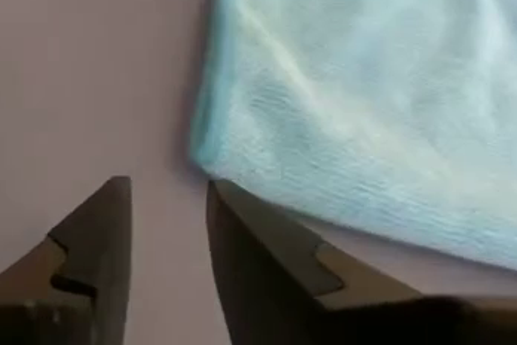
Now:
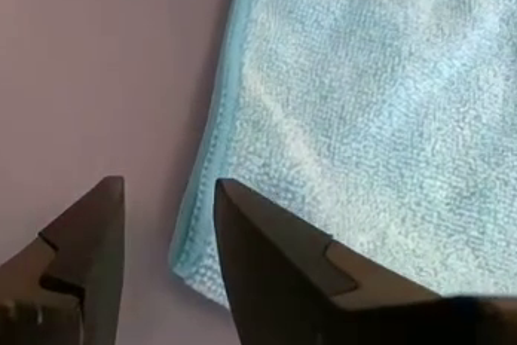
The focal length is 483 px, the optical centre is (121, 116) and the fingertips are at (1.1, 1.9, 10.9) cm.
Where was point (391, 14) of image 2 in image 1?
out of view
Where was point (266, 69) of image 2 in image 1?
[254, 1]
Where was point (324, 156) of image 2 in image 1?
[308, 73]
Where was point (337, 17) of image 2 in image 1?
out of view
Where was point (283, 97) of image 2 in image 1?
[270, 23]
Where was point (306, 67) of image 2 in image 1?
[287, 0]
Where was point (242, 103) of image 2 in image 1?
[237, 27]
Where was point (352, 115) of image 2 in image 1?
[328, 38]
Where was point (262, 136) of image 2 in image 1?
[256, 53]
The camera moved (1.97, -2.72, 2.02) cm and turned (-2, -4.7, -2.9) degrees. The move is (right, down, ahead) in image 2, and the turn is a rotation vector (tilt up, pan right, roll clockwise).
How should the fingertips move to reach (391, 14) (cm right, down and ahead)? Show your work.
Same point in image 1: out of view, so can't triangulate
Depth by eye ~ 15.9 cm
Right of the camera = (x - centre x) * depth / focal length = (391 - 121) * 15.9 / 483 = 8.9 cm
Down from the camera = (y - centre y) * depth / focal length = (14 - 116) * 15.9 / 483 = -3.4 cm
Offset = (right, down, depth) - fingertips = (8.9, -3.4, 15.9) - (1.1, 1.9, 10.9) = (7.8, -5.3, 5.0) cm
Is that point where the fingertips would close? no
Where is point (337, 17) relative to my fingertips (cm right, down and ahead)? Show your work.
Same point in image 1: out of view, so can't triangulate
Depth by eye ~ 15.9 cm
Right of the camera = (x - centre x) * depth / focal length = (337 - 121) * 15.9 / 483 = 7.1 cm
Down from the camera = (y - centre y) * depth / focal length = (17 - 116) * 15.9 / 483 = -3.3 cm
Offset = (right, down, depth) - fingertips = (7.1, -3.3, 15.9) - (1.1, 1.9, 10.9) = (6.0, -5.2, 5.0) cm
Is that point where the fingertips would close? no
